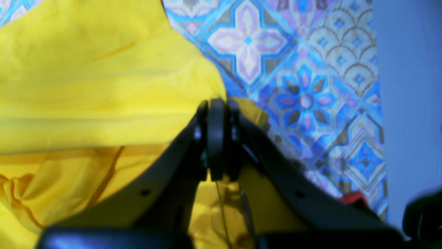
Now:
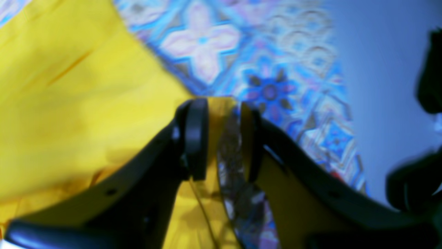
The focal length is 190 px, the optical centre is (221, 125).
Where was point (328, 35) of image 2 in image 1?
[371, 54]
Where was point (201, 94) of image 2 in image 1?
[239, 93]
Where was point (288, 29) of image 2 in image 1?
[332, 42]
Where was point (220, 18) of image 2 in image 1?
[268, 21]
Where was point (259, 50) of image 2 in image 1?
[301, 59]
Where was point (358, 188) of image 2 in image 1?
[380, 212]
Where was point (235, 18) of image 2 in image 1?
[282, 24]
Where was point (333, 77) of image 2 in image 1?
[371, 97]
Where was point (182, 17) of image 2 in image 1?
[231, 14]
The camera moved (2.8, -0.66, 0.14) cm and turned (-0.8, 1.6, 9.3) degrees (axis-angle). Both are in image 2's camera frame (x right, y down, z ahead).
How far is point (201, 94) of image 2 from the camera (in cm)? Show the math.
Same point in image 1: (239, 93)
Lens distortion: small
Without the rotation = (239, 93) rotated by (0.8, -1.6, -9.3) degrees = (228, 88)
Disparity in x = 228 - 201 = 27 px
Pixels from centre = 228 - 221 = 7 px
Depth = (focal length * move right - pixels from centre * move ahead) / disparity = (190 * 2.8 - 7 * 0.14) / 27 = (532 - 0.98) / 27 = 531.02 / 27 = 19.7 cm
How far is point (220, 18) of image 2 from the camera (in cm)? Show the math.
Same point in image 1: (268, 21)
Lens distortion: small
Without the rotation = (268, 21) rotated by (0.8, -1.6, -9.3) degrees = (245, 12)
Disparity in x = 245 - 220 = 25 px
Pixels from centre = 245 - 221 = 24 px
Depth = (focal length * move right - pixels from centre * move ahead) / disparity = (190 * 2.8 - 24 * 0.14) / 25 = (532 - 3.36) / 25 = 528.64 / 25 = 21.1 cm
